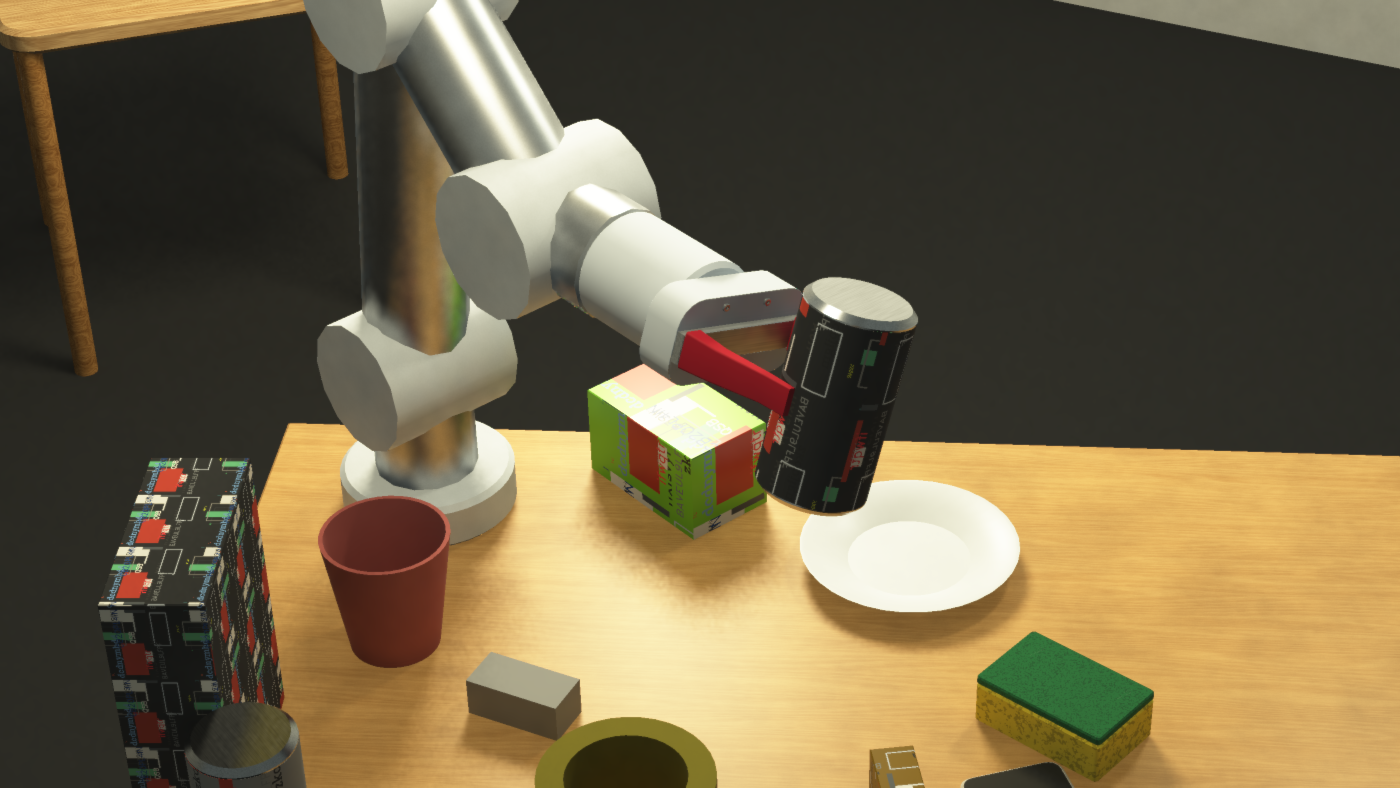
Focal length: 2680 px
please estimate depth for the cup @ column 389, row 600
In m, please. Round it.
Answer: 1.7m.
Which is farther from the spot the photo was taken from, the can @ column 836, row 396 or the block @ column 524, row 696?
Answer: The block.
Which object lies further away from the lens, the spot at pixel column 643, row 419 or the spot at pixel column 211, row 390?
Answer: The spot at pixel column 211, row 390.
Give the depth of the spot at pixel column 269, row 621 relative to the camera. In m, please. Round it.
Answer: 1.7m.
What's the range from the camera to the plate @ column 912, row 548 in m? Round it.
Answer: 1.9m.
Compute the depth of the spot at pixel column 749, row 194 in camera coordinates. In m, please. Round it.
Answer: 3.6m.
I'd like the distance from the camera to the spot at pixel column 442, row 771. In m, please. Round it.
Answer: 1.7m.
